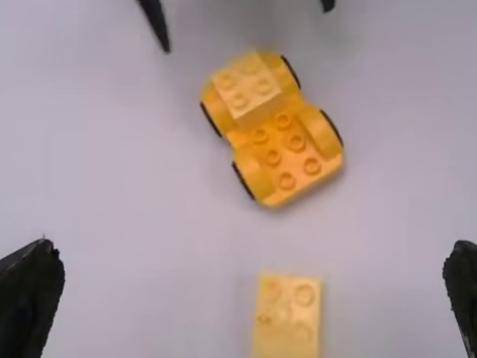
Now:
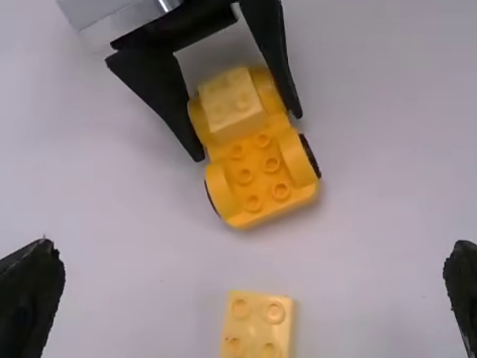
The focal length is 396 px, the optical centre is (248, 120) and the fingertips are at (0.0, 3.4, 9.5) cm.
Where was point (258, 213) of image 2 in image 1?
[291, 190]
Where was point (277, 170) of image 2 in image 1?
[303, 146]
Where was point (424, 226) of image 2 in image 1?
[445, 208]
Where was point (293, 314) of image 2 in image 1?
[322, 295]
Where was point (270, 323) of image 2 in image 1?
[301, 305]
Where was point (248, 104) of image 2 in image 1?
[267, 87]
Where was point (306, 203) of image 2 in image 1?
[333, 175]
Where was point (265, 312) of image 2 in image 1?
[295, 295]
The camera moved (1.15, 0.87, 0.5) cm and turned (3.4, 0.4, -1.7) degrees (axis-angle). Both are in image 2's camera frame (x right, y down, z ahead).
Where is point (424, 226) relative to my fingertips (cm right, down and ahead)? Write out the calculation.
Match in image 1: (445, 208)
Lens distortion: small
Without the rotation = (445, 208) rotated by (-3.4, -0.4, 1.7) degrees = (442, 239)
Parallax in x = 442 - 424 = 18 px
Pixels from centre = 442 - 248 = 194 px
Depth = (focal length · move right - pixels from centre · move ahead) / parallax = (396 · 1.15 - 194 · 0.5) / 18 = (455.4 - 97) / 18 = 358.4 / 18 = 19.9 cm
Right of the camera ≈ 9.0 cm
Down from the camera ≈ 5.4 cm
From the fingertips = (right, down, depth) - fingertips = (9.0, 5.4, 19.9) - (0.0, 3.4, 9.5) = (9.0, 2.0, 10.4) cm
Between the fingers? no
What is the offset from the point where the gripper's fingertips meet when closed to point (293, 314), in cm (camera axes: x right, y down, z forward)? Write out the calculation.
Match in image 1: (322, 295)
Lens distortion: small
Without the rotation = (322, 295) rotated by (-3.4, -0.4, 1.7) degrees = (316, 326)
Parallax in x = 316 - 293 = 23 px
Pixels from centre = 316 - 248 = 68 px
Depth = (focal length · move right - pixels from centre · move ahead) / parallax = (396 · 1.15 - 68 · 0.5) / 23 = (455.4 - 34) / 23 = 421.4 / 23 = 18.3 cm
Right of the camera = (x - centre x) · depth / focal length = (293 - 248) · 18.3 / 396 = 2.1 cm
Down from the camera = (y - centre y) · depth / focal length = (314 - 120) · 18.3 / 396 = 9.0 cm
From the fingertips = (right, down, depth) - fingertips = (2.1, 9.0, 18.3) - (0.0, 3.4, 9.5) = (2.1, 5.6, 8.8) cm
Between the fingers? no
